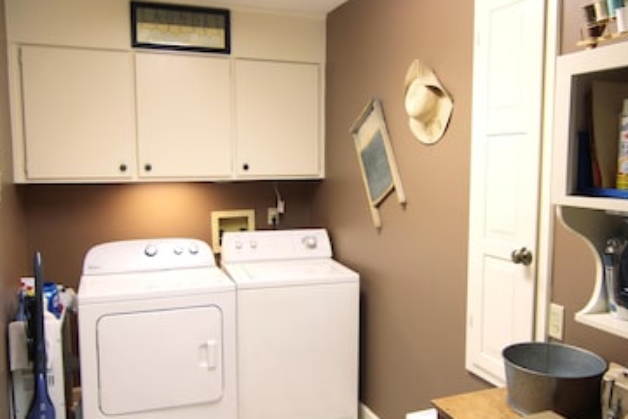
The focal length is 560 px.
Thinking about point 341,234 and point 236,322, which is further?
point 341,234

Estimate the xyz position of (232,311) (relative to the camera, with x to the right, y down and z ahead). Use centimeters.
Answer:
(-42, 54, 296)

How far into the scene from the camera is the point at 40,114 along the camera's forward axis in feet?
10.3

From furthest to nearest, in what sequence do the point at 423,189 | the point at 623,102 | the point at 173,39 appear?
the point at 173,39
the point at 423,189
the point at 623,102

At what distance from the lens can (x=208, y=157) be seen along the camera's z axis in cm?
349

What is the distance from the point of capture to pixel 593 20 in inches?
56.9

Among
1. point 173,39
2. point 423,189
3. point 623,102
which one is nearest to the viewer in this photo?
point 623,102

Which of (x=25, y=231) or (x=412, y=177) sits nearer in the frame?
(x=412, y=177)

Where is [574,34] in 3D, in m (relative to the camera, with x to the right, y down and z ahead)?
(0.82, -0.55, 1.75)

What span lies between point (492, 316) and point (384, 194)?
1.01m

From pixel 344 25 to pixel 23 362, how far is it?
247cm

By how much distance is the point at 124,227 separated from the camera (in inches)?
143

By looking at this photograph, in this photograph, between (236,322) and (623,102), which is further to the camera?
(236,322)

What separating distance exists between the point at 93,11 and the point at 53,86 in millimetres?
475

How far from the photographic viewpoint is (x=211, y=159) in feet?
11.5

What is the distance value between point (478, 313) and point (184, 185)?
2.21m

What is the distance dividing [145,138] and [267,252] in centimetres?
99

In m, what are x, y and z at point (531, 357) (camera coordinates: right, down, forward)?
(0.68, 0.46, 1.71)

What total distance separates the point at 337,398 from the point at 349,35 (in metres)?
2.10

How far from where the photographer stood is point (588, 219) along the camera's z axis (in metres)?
1.51

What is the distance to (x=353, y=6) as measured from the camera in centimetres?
325

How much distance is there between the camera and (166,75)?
3365 mm

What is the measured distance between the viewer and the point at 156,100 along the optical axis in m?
3.35
